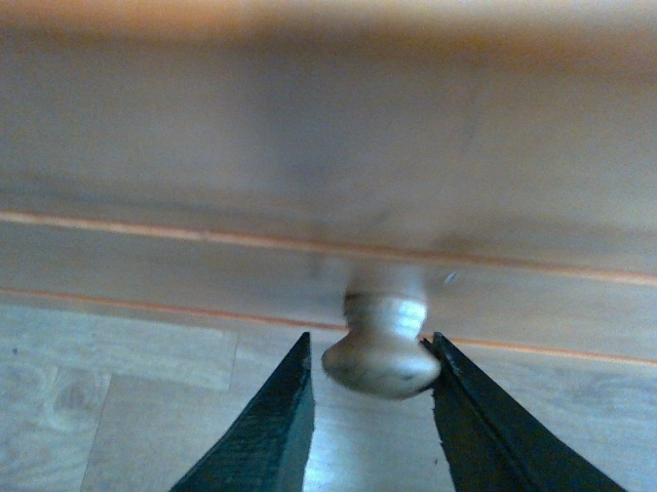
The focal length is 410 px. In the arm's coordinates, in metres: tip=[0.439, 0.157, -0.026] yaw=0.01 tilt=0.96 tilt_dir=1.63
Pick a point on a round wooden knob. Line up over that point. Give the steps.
Round wooden knob: at (382, 354)
Where the gripper would land: (361, 342)
Gap right in the image ≈ 0.004 m
Gap up in the image ≈ -0.007 m
Image right, in the arm's axes = (cos(yaw), sin(yaw)) = (cos(0.01), sin(0.01)) = (1.000, 0.010)
Image up, in the arm's axes = (-sin(yaw), cos(yaw)) = (-0.010, 1.000)
Move = gap right × image right + gap up × image up = 0.004 × (1.000, 0.010) + (-0.007) × (-0.010, 1.000) = (0.004, -0.007) m
Goal = tip + move = (0.439, 0.157) + (0.004, -0.007) = (0.443, 0.150) m
Length of the move = √(0.004² + (-0.007)²) = 0.008 m
Already lined up (within 0.02 m)? 0.008 < 0.02, so yes
